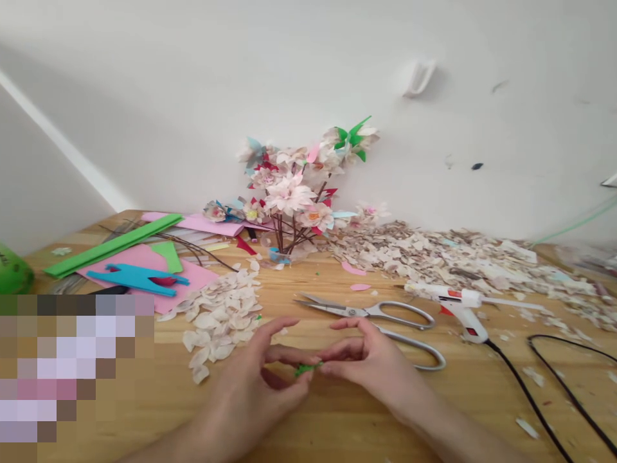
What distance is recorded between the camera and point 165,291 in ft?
1.015

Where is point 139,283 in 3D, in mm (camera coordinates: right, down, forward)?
(-266, 109, 312)

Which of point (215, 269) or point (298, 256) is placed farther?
point (298, 256)

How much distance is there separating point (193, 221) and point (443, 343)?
58.6cm

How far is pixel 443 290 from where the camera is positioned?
1.057 ft

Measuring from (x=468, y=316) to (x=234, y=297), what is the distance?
1.166 feet

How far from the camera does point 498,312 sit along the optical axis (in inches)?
15.01

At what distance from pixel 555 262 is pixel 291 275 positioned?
727 millimetres

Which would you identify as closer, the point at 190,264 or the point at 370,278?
the point at 190,264

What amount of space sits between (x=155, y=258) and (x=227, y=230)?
0.157 meters

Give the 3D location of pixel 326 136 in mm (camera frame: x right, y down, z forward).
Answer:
(37, -256, 416)

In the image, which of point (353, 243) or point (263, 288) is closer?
point (263, 288)

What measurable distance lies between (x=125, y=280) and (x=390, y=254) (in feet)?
1.649

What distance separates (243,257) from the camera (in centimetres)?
42.6

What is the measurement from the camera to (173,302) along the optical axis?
0.302 meters

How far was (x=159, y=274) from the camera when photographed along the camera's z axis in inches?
12.78

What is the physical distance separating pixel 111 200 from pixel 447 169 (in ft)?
2.868

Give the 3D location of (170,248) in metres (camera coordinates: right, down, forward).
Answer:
(-0.281, 0.047, 0.405)

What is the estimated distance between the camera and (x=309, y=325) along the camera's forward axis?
296 millimetres

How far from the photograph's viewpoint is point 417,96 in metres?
0.396

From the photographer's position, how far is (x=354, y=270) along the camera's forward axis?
17.01 inches

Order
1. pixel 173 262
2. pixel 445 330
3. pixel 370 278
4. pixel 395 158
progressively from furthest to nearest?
pixel 395 158
pixel 370 278
pixel 173 262
pixel 445 330

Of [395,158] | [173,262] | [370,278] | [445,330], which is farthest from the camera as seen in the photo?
[395,158]
